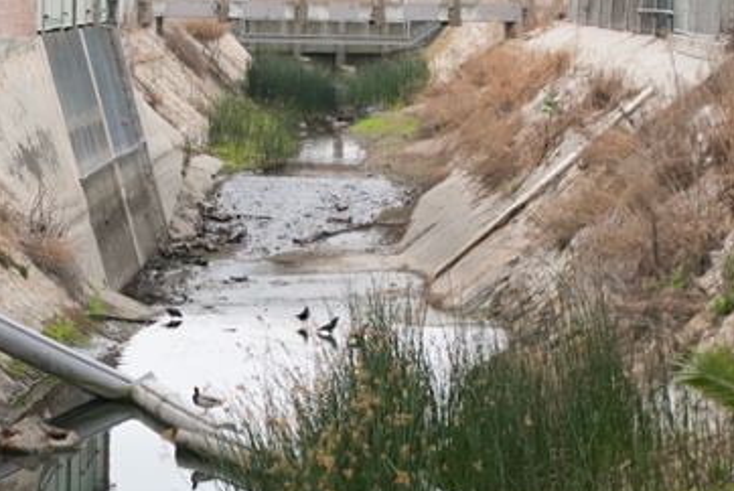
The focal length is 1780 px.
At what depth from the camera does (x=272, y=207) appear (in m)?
31.4

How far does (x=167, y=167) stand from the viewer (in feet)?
105

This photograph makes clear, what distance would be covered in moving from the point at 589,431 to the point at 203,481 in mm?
5295

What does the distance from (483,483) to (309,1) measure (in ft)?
137

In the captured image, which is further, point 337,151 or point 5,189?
point 337,151

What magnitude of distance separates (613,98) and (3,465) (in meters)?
14.2

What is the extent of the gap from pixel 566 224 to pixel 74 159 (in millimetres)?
7576

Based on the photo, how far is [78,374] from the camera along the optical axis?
50.9ft

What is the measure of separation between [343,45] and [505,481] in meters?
42.1

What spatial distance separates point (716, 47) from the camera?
25032 millimetres

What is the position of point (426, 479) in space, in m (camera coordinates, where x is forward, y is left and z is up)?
(9.32, -0.31, -1.22)

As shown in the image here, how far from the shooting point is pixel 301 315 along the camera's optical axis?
19.5 metres

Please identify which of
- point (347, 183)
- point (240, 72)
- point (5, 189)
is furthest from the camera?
point (240, 72)

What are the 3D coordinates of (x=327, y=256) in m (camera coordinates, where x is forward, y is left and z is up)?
(25.29, 0.57, -0.16)

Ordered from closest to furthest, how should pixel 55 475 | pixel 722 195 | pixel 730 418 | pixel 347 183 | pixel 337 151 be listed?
1. pixel 730 418
2. pixel 55 475
3. pixel 722 195
4. pixel 347 183
5. pixel 337 151

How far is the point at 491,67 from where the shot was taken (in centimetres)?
3738

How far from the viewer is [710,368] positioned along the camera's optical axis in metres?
5.66

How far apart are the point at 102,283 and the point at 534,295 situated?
7.20m

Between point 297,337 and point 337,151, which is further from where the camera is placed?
point 337,151

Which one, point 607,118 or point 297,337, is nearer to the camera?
point 297,337

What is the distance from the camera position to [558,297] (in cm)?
1246

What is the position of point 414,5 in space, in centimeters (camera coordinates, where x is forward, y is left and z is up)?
(4929, -129, 660)

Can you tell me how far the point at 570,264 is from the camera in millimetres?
16169
